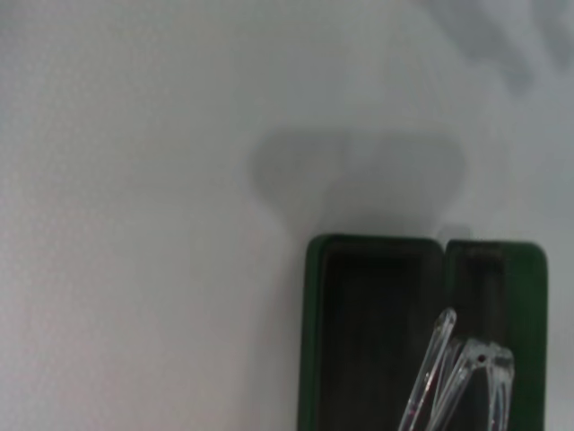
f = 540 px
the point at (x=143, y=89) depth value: 9.0 in
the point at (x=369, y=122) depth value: 10.6 in
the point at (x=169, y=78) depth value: 9.1 in
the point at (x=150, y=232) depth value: 9.0 in
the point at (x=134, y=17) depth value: 8.9 in
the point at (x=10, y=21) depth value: 8.2 in
